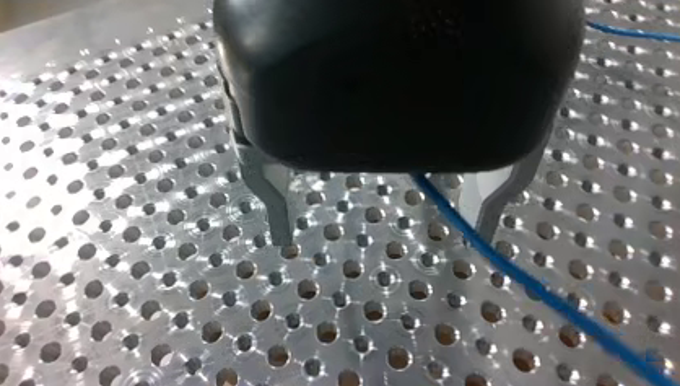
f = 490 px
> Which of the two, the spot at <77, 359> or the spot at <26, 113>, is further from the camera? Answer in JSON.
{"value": "spot at <26, 113>"}
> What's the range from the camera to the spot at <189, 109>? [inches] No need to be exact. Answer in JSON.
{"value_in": 11}
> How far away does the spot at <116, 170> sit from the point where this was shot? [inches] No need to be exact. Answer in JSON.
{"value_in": 10}
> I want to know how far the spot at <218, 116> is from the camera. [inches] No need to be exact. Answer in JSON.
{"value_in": 10}
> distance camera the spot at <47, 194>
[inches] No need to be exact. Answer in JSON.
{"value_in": 9}
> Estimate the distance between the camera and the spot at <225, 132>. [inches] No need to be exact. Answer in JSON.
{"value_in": 10}
